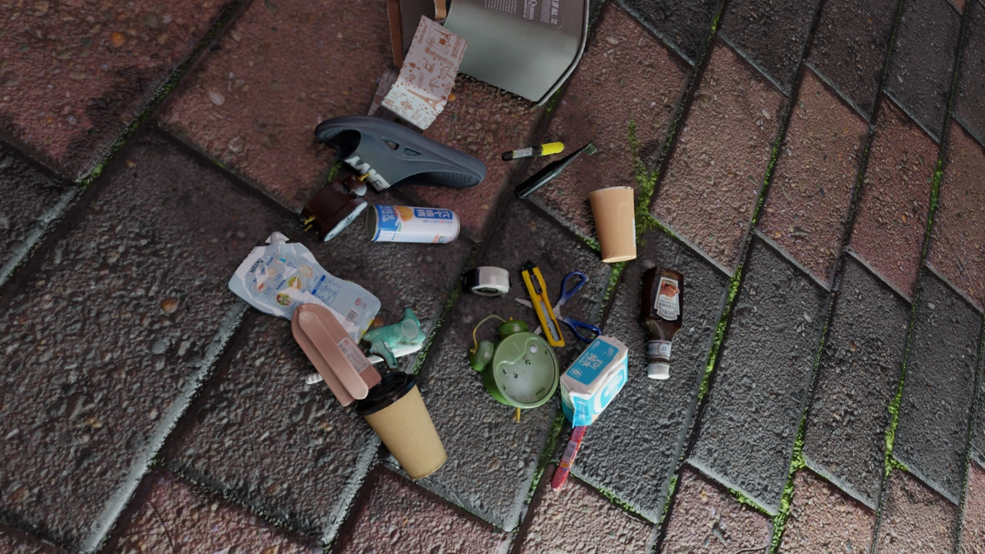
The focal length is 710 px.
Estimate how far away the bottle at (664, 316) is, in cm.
125.0
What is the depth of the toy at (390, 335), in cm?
101.7
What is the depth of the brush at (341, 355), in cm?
93.2
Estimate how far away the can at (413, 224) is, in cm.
106.6
